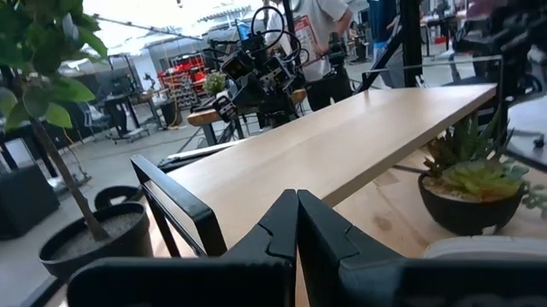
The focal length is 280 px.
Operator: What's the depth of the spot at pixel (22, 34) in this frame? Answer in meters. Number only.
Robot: 0.220
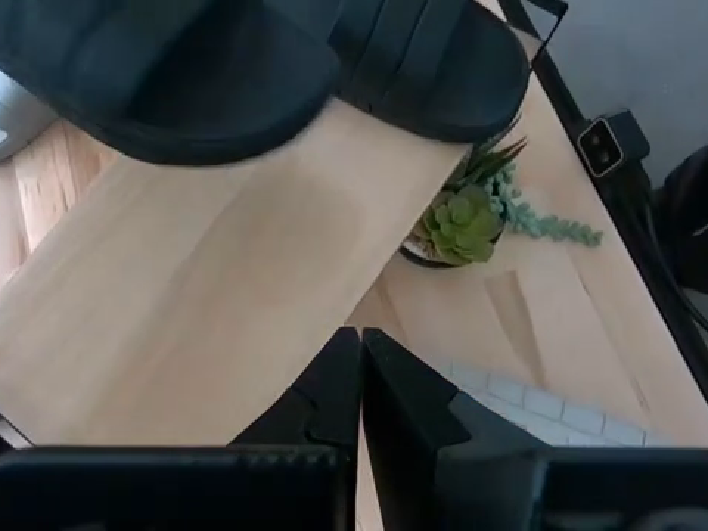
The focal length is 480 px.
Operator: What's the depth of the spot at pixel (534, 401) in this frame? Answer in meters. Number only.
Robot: 0.336
